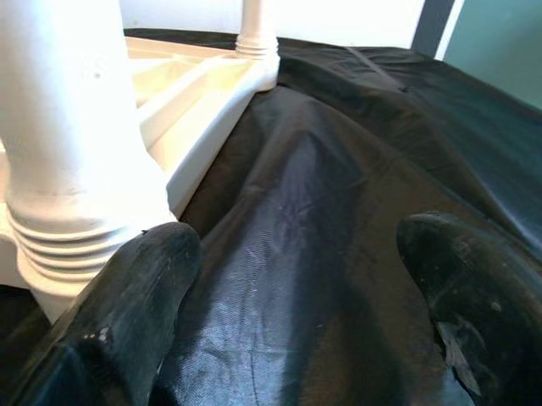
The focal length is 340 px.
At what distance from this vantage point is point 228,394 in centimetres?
9.0

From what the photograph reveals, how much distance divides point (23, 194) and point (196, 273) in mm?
50

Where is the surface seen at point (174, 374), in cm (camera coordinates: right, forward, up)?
(-2.5, 8.7, -4.5)

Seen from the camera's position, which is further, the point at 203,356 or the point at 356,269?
the point at 356,269

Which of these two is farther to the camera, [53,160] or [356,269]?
[356,269]

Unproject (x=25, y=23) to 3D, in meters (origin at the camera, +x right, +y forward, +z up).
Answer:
(-0.053, 0.072, 0.038)

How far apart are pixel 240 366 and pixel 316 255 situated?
2.35 inches

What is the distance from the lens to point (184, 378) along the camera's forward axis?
0.087 meters

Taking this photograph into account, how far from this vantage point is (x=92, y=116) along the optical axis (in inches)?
3.34

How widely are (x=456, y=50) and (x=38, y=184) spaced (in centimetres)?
81.1

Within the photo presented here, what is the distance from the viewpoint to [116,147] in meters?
0.091

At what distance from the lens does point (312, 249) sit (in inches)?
5.79

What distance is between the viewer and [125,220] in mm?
95

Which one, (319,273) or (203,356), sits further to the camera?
(319,273)

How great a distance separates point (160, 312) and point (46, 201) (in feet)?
0.146

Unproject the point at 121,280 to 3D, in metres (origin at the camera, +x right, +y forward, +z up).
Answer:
(-0.029, 0.065, -0.016)

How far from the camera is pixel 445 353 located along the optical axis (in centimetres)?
7.8

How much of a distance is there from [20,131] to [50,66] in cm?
1.8

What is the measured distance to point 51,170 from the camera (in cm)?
8.6

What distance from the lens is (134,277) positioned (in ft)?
0.216

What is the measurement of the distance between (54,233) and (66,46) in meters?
0.046
